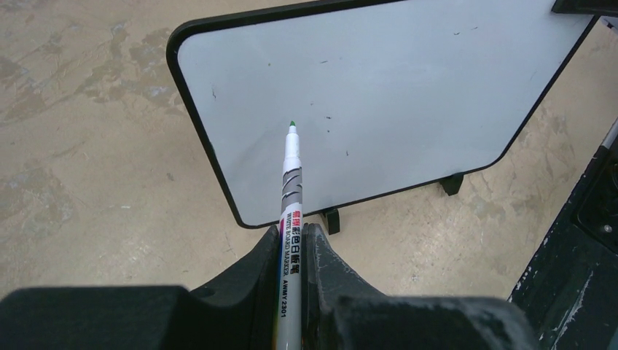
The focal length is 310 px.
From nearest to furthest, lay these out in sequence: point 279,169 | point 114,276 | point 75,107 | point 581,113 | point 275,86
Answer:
point 275,86 < point 279,169 < point 114,276 < point 75,107 < point 581,113

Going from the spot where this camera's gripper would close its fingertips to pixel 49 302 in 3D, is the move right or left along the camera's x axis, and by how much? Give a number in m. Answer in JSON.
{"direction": "left", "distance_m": 0.020}

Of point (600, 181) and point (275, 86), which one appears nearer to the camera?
point (275, 86)

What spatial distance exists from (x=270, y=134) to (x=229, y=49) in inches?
2.61

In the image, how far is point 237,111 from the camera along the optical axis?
7.62 inches

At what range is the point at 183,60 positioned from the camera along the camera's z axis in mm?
160

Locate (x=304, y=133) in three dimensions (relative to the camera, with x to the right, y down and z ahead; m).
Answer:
(-0.006, -0.032, 0.225)

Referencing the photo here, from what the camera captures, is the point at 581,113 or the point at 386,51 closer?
the point at 386,51

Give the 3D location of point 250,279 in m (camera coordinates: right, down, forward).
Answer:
(-0.016, 0.026, 0.080)

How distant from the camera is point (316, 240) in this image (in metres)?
0.115

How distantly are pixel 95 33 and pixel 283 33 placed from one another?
0.342 m

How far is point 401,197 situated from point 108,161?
329 mm

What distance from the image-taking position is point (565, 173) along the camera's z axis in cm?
41.0

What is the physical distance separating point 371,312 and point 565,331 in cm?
44.4

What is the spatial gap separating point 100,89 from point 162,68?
72 millimetres

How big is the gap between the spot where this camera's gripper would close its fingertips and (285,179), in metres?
0.025

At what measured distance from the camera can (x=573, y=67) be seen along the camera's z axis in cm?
46.4

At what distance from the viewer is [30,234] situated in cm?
30.6

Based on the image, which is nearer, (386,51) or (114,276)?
(386,51)

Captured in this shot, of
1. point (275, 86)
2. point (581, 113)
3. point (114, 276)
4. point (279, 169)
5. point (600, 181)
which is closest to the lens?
point (275, 86)

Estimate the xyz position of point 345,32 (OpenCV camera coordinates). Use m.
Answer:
(0.018, -0.081, 0.173)

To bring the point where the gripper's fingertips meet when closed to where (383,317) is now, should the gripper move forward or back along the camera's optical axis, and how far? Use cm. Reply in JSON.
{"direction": "back", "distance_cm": 11.6}

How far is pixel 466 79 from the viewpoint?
0.742ft

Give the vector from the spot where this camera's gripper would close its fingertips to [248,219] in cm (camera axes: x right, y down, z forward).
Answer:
(-5.2, 1.4, 14.0)

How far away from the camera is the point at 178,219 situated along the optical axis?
329 mm

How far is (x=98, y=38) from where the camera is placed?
1.227 feet

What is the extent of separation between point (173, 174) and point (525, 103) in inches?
13.63
